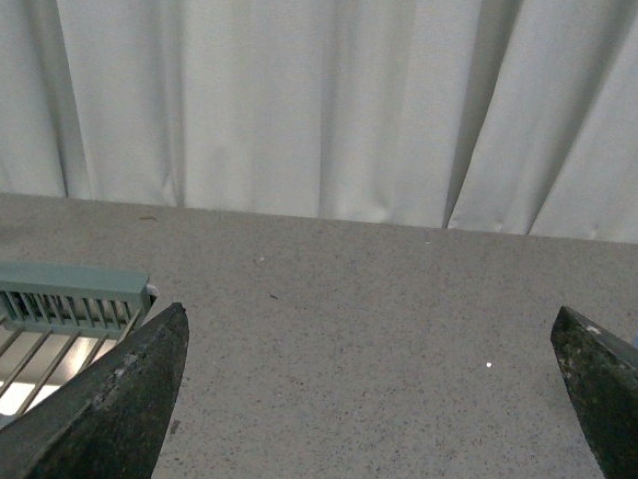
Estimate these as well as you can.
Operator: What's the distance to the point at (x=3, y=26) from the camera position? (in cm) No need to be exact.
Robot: Close to 55 cm.
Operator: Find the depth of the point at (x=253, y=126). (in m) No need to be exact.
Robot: Roughly 0.59 m.
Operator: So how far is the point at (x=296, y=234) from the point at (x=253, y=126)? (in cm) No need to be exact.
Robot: roughly 16 cm
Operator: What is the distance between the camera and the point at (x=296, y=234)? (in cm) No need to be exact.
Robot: It's 63 cm away.
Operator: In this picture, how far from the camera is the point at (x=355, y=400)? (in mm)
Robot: 403 mm.
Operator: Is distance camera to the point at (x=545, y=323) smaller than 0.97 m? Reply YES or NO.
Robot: YES.
